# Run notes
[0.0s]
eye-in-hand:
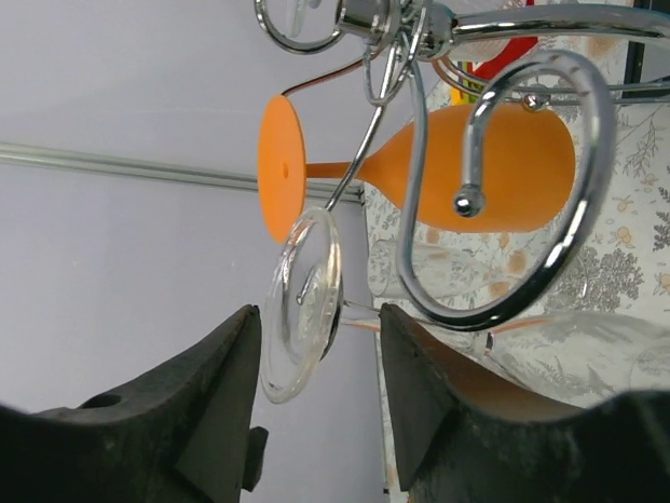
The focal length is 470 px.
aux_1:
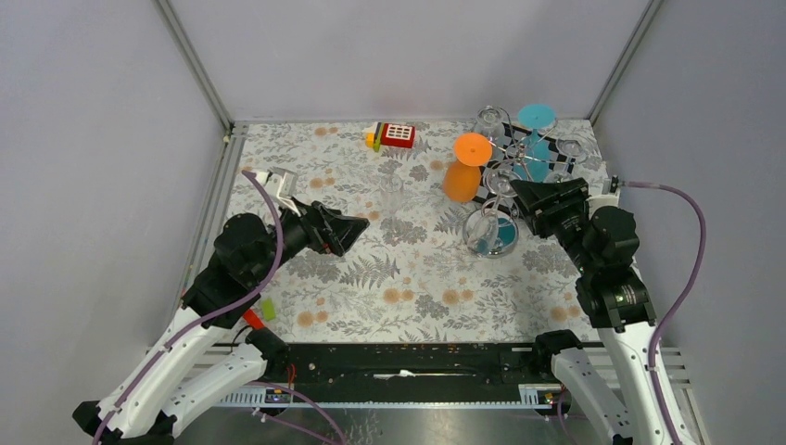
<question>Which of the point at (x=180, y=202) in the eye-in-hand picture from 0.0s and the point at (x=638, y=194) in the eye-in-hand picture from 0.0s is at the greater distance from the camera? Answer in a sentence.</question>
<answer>That would be the point at (x=180, y=202) in the eye-in-hand picture from 0.0s.</answer>
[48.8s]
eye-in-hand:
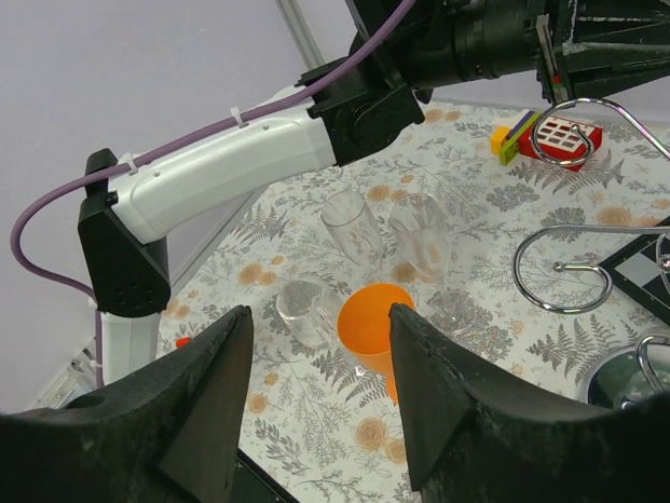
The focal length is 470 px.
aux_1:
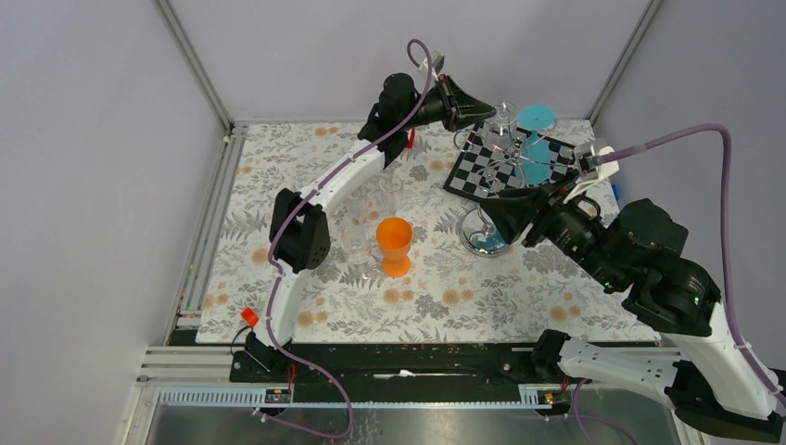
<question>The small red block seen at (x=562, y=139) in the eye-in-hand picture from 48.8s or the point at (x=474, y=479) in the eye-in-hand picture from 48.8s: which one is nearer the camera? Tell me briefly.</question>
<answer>the point at (x=474, y=479) in the eye-in-hand picture from 48.8s</answer>
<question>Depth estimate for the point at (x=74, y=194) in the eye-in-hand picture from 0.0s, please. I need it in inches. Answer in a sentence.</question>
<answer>That's 36.4 in.</answer>
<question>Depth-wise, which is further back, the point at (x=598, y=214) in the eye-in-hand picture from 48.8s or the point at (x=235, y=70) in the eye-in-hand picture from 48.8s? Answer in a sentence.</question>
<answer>I'd go with the point at (x=235, y=70) in the eye-in-hand picture from 48.8s.</answer>
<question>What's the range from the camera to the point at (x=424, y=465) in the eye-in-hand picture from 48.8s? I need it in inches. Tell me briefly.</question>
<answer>Somewhere near 3.9 in.</answer>
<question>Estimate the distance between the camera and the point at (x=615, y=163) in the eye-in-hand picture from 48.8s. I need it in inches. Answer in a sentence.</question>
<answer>I'd estimate 26.6 in.</answer>
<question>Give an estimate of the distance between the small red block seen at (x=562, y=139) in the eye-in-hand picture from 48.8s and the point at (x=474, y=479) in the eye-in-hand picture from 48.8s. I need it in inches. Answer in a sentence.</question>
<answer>It comes to 28.7 in.</answer>
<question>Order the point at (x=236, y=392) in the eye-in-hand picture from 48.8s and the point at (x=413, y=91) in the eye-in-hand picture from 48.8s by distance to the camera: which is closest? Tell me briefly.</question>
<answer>Closer: the point at (x=236, y=392) in the eye-in-hand picture from 48.8s</answer>
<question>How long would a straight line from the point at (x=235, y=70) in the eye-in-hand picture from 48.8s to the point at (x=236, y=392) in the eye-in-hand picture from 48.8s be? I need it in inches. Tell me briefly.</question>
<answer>Straight line: 36.0 in.</answer>
